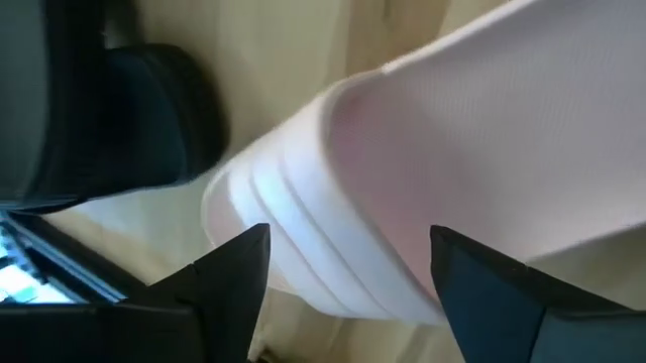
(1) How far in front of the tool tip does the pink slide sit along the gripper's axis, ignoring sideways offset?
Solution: ~41 mm
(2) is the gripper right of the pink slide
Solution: No
